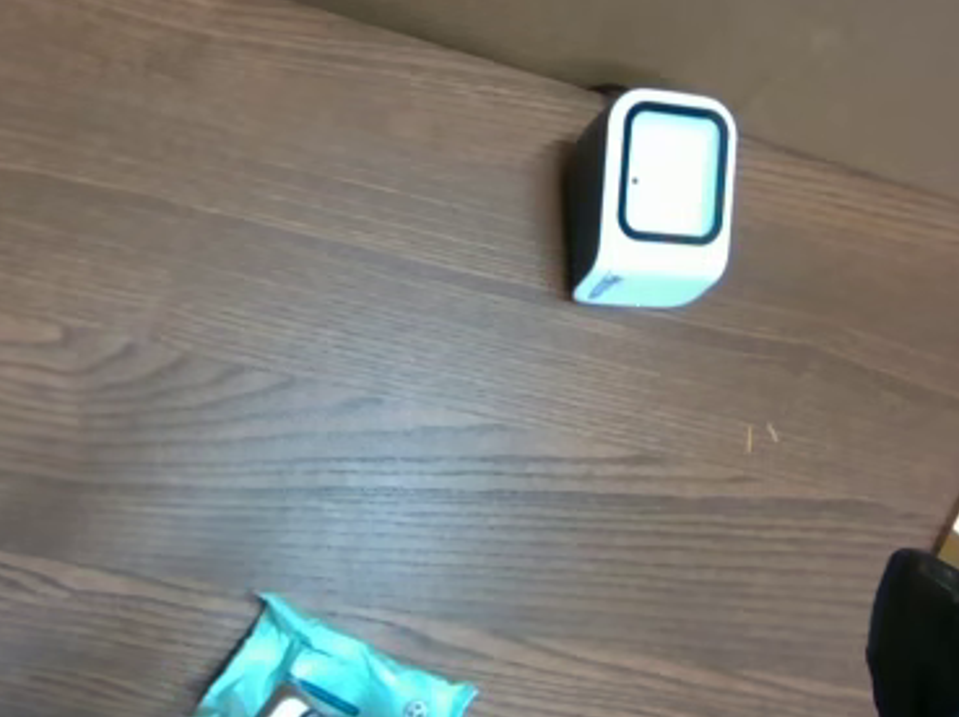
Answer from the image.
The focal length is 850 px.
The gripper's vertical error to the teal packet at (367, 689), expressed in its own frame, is 0.319 m down.
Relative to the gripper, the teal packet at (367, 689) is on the left.
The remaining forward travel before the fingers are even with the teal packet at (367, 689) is 0.246 m.
